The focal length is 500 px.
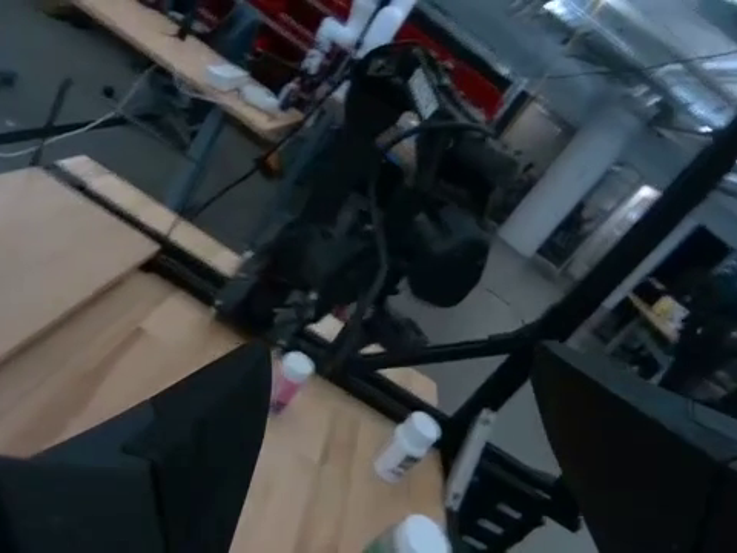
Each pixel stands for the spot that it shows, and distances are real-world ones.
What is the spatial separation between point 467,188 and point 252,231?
106.59 inches

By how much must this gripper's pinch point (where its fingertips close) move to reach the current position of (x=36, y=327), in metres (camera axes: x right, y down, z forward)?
(-0.324, 0.028, 0.355)

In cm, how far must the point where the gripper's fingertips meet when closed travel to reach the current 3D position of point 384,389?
71.2

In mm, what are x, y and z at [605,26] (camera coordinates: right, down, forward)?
(2037, -2141, 4260)

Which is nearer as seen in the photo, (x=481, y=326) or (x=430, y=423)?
(x=430, y=423)

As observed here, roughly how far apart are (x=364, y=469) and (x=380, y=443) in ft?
0.23

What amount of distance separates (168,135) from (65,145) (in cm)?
86.6

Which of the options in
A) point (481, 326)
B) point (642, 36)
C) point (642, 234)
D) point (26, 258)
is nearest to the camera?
point (26, 258)

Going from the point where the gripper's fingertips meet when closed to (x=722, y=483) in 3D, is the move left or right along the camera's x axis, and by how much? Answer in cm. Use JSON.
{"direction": "right", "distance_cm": 3.3}

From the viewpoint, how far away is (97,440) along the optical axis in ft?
0.20

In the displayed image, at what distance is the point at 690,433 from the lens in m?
0.07

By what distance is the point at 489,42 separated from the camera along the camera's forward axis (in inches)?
175.12

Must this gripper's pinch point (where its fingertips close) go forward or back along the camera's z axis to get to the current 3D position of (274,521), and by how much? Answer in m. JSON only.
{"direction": "forward", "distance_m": 0.397}

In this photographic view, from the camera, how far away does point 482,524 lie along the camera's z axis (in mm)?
825

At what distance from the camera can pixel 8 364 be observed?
0.47 m

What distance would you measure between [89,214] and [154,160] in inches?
107.05

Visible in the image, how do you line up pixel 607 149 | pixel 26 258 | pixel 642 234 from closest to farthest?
pixel 26 258
pixel 642 234
pixel 607 149

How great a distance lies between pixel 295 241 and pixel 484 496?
517 millimetres

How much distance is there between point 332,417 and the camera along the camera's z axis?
700 millimetres

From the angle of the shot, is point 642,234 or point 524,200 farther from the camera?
point 524,200

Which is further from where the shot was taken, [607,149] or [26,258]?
[607,149]

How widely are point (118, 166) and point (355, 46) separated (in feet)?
4.94

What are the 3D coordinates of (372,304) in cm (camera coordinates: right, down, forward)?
(0.4, 2.9, 50.4)

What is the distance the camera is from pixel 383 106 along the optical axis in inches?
25.70

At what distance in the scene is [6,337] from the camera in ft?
1.44

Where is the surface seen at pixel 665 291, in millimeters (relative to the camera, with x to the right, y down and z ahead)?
(2750, 134, 4580)

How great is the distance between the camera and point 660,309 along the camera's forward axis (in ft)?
15.04
